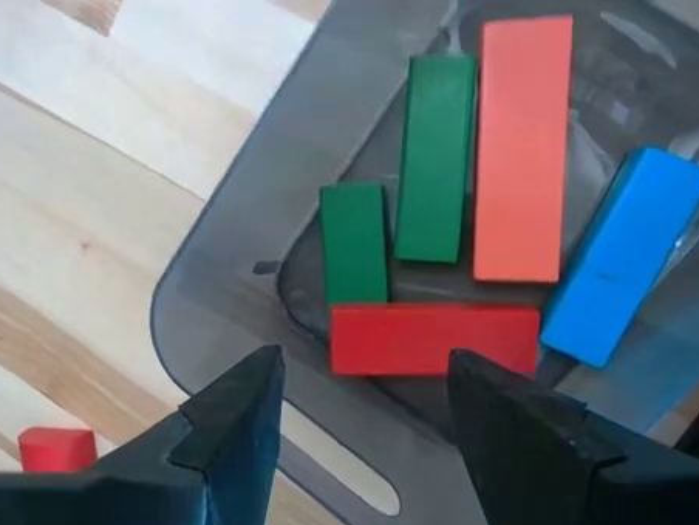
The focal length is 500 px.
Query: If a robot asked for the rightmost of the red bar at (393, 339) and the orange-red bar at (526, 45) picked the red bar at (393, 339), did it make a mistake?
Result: yes
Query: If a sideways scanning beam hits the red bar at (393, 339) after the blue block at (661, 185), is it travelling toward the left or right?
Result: left
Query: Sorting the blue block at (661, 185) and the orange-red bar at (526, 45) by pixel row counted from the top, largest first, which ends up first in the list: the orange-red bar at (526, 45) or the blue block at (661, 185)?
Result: the blue block
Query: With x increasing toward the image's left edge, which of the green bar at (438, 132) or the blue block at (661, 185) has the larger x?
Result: the green bar
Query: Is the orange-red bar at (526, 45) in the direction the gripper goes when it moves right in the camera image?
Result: yes
